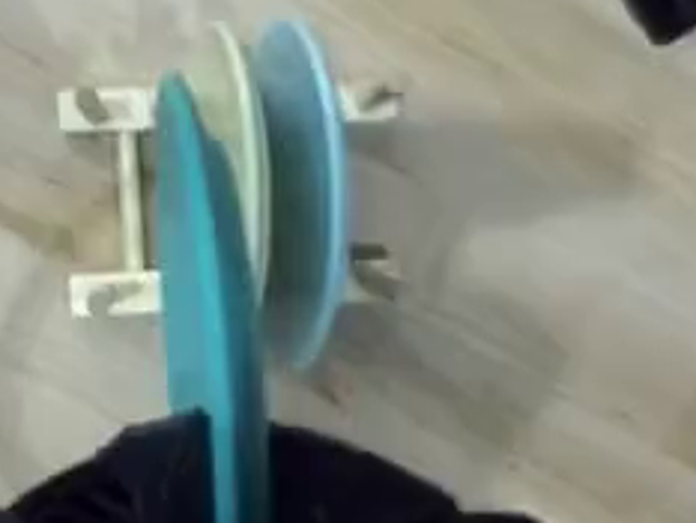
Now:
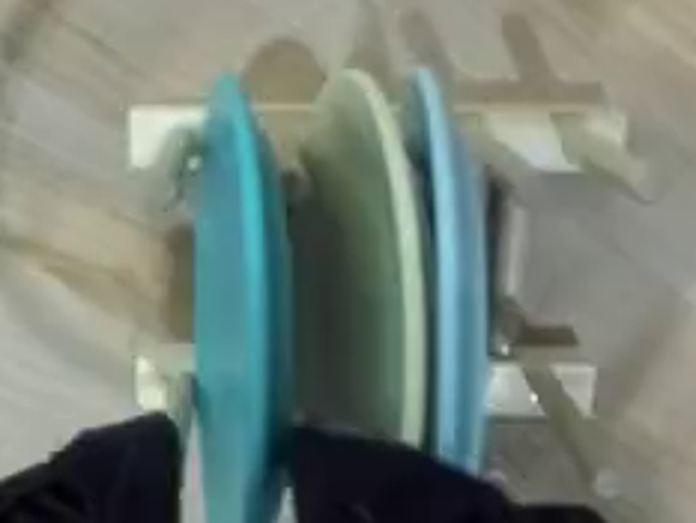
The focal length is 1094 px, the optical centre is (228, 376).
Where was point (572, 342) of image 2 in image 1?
[384, 254]
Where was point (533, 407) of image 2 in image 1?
[366, 293]
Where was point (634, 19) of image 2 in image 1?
[394, 21]
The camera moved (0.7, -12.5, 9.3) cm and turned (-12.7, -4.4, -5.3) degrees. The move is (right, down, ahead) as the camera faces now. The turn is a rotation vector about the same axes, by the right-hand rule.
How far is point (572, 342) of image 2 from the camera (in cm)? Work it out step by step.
Match in image 1: (384, 254)
Lens distortion: small
With the camera's turn undone = (384, 254) rotated by (12.7, 4.4, 5.3) degrees = (504, 15)
Disparity in y = 15 − 342 = -327 px
Pixels from centre = 15 − 376 = -361 px
Depth = (focal length × move down − pixels from centre × move ahead) ÷ disparity = (1094 × (-12.5) − (-361) × 9.3) ÷ (-327) = (-13675 − (-3357.3)) ÷ (-327) = -10317.7 ÷ (-327) = 31.6 cm
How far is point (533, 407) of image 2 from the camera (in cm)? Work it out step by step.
Match in image 1: (366, 293)
Lens distortion: small
With the camera's turn undone = (366, 293) rotated by (12.7, 4.4, 5.3) degrees = (479, 56)
Disparity in y = 56 − 407 = -351 px
Pixels from centre = 56 − 376 = -320 px
Depth = (focal length × move down − pixels from centre × move ahead) ÷ disparity = (1094 × (-12.5) − (-320) × 9.3) ÷ (-351) = (-13675 − (-2976)) ÷ (-351) = -10699 ÷ (-351) = 30.5 cm
